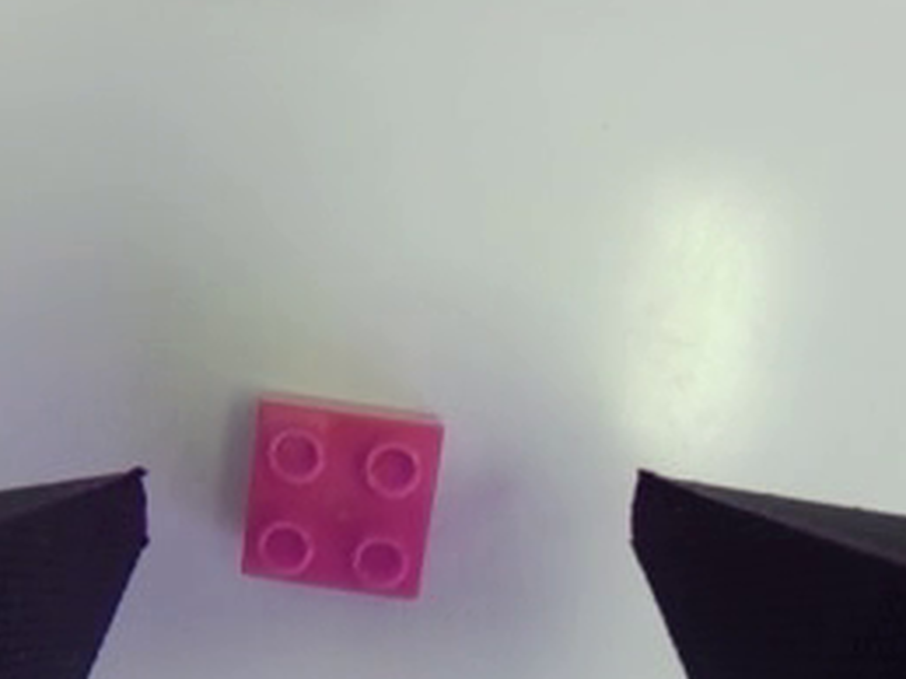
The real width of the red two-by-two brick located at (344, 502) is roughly 0.03 metres.
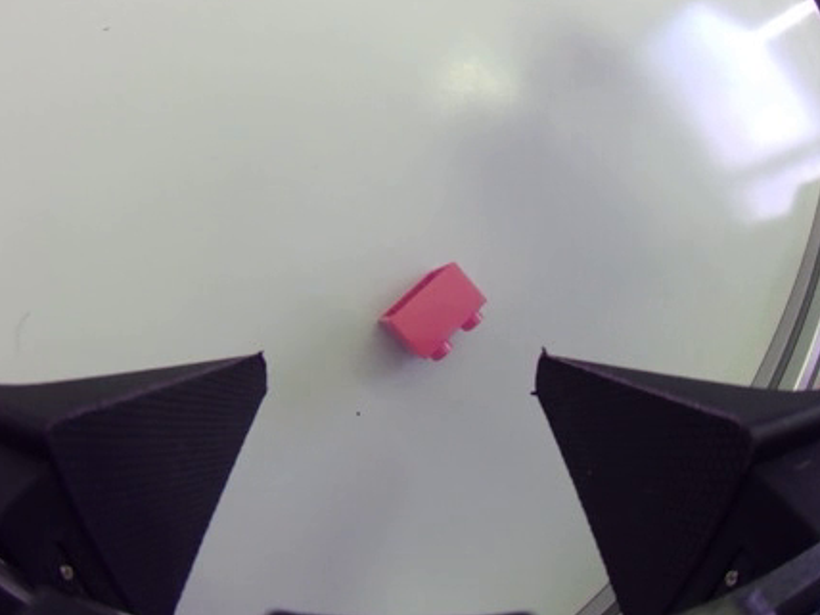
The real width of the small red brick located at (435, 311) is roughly 0.02 metres.
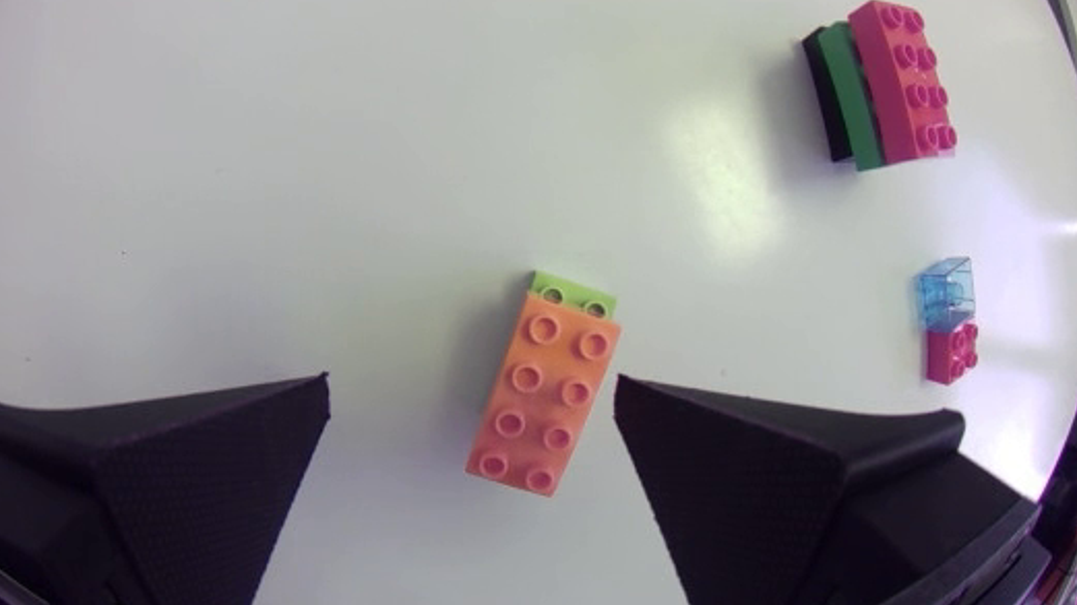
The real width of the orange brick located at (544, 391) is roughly 0.03 metres.
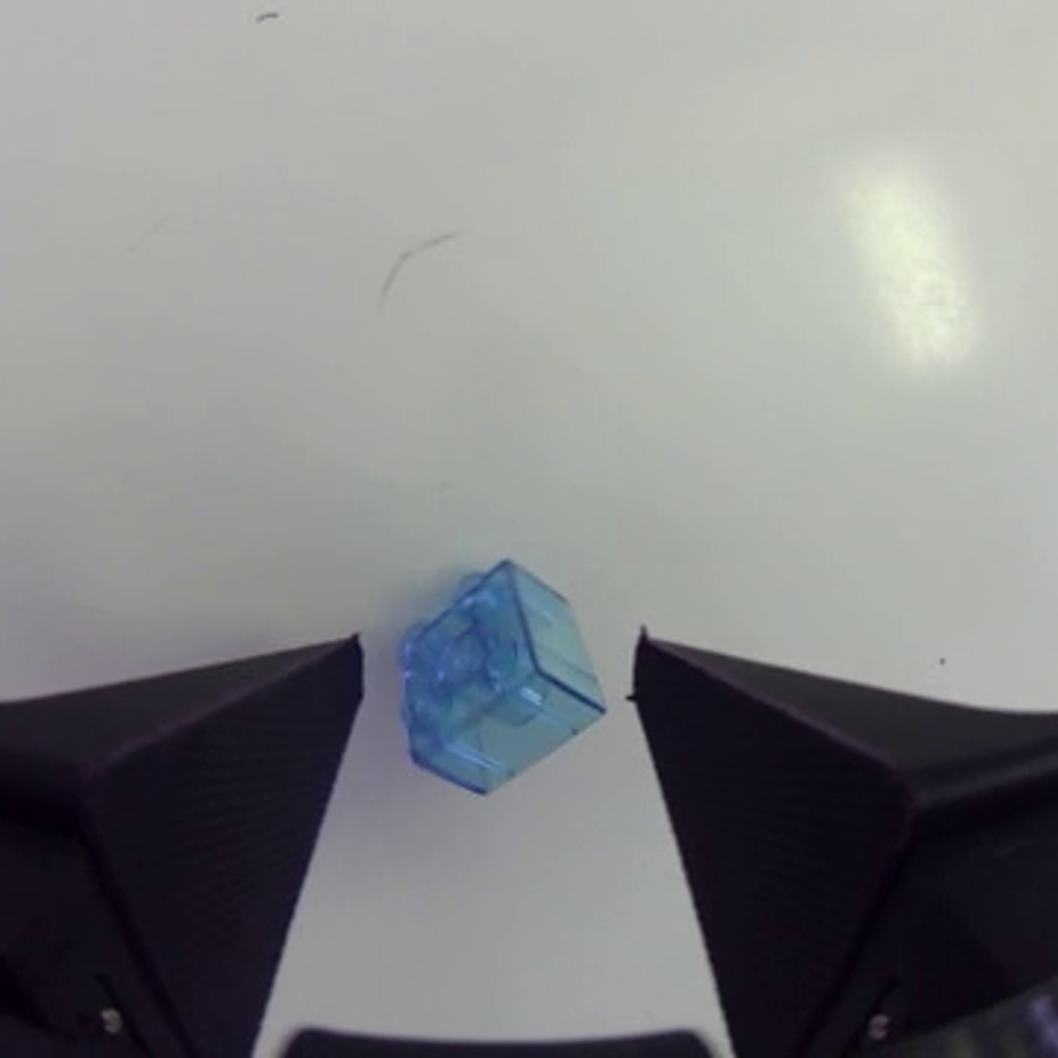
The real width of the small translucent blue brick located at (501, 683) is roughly 0.04 metres.
